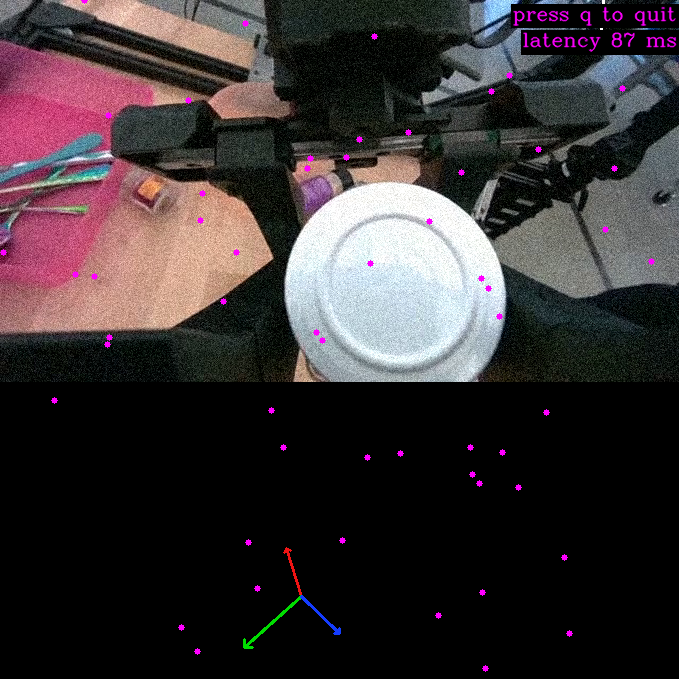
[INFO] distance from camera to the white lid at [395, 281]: 0.070 meters.
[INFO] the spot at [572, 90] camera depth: 0.121 meters.
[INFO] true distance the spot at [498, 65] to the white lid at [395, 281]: 3.600 meters.
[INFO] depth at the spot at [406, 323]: 0.067 meters.
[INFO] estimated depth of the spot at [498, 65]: 3.146 meters.
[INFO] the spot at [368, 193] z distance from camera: 0.077 meters.
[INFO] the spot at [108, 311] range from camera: 0.342 meters.
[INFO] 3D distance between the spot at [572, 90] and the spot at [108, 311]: 0.416 meters.
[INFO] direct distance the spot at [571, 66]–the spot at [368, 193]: 0.555 meters.
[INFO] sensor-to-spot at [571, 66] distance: 0.489 meters.
